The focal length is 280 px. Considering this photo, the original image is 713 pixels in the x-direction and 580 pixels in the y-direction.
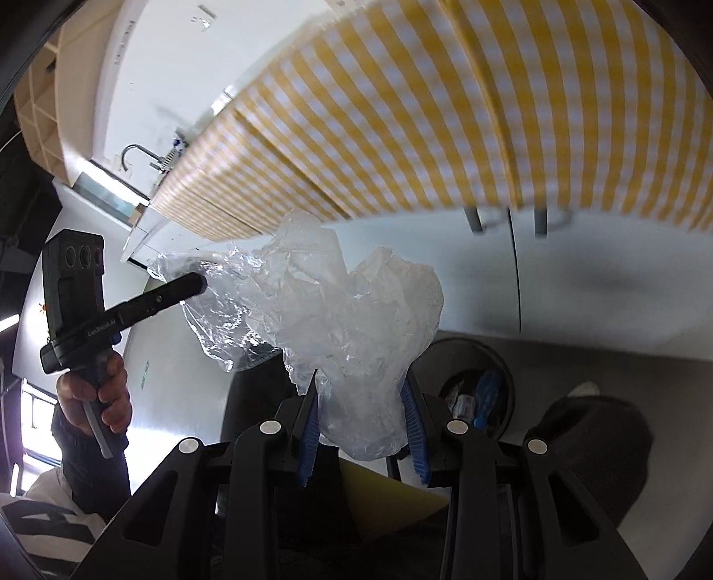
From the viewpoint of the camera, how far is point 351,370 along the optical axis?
0.108m

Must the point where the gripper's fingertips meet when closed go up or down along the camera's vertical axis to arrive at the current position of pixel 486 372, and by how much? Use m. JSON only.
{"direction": "down", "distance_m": 0.134}

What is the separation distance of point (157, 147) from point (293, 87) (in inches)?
60.31

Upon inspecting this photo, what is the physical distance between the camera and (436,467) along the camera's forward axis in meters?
0.064

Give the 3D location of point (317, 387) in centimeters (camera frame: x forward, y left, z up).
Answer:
(10.8, 1.8, -3.3)

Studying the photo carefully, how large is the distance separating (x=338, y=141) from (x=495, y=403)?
651mm

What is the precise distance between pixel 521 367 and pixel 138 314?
34.00 inches

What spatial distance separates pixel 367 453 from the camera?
0.112 m

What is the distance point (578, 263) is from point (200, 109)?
1.323m

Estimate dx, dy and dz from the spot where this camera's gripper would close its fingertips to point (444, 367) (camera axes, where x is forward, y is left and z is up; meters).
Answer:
(0.591, -0.230, -0.132)

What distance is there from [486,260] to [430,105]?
30.4 cm

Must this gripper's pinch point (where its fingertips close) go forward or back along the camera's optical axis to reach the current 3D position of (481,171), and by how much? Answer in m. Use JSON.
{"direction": "forward", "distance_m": 0.066}

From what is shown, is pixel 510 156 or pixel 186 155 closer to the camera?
pixel 510 156

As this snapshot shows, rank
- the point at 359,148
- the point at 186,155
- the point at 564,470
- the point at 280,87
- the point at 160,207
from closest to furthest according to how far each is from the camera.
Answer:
the point at 564,470, the point at 280,87, the point at 359,148, the point at 186,155, the point at 160,207

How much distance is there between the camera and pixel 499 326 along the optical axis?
66.3 centimetres

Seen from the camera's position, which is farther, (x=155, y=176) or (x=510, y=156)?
(x=155, y=176)

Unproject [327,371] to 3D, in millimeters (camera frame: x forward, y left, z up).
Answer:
(110, 13, -27)

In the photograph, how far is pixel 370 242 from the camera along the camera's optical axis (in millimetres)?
460

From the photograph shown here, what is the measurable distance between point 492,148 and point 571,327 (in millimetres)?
575

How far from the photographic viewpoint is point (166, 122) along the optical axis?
0.839 meters

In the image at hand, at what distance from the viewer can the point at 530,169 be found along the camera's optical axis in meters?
0.168

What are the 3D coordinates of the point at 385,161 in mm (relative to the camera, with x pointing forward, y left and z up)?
(222, -23, 129)

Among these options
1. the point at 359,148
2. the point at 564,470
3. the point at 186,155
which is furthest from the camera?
the point at 186,155

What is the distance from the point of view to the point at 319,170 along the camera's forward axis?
25.6 cm

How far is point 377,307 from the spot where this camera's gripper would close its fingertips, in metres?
0.040

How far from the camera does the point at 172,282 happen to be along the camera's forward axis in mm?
161
